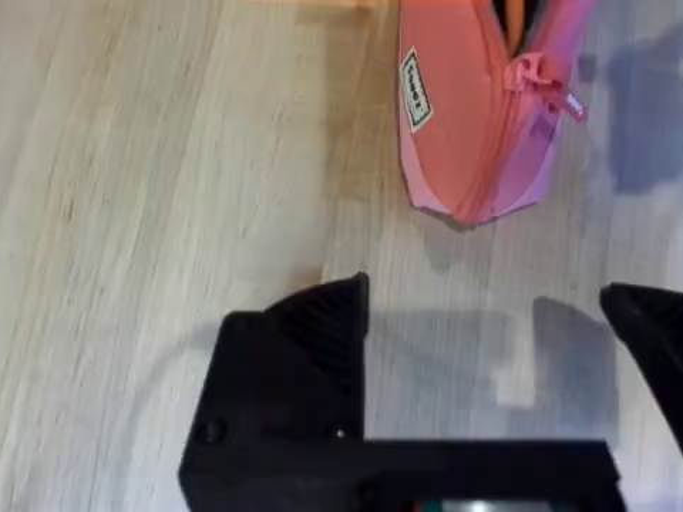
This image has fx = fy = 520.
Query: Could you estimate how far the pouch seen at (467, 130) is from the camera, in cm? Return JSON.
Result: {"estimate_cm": 23.6}
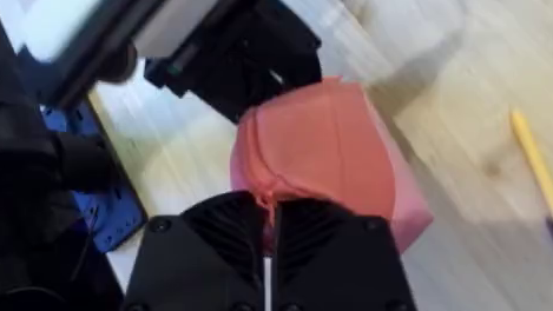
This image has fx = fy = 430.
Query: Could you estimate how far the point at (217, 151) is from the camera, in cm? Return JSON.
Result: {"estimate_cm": 43.5}
